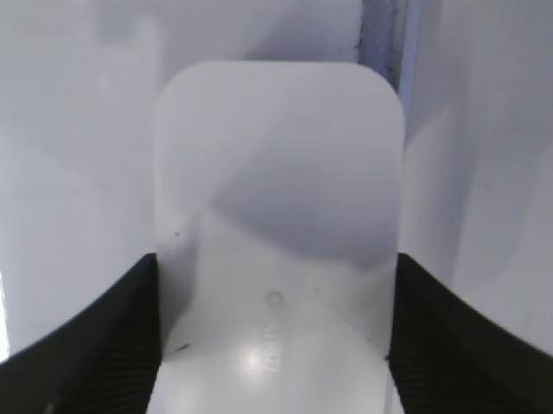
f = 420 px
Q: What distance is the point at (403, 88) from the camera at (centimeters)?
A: 14.5 cm.
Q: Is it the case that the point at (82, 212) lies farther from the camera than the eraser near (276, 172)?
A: Yes.
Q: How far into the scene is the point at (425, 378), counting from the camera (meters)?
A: 0.089 m.
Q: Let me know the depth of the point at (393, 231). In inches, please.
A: 4.1 in.
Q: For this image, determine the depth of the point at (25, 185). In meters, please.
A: 0.146 m.
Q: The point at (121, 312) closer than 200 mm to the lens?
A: Yes.
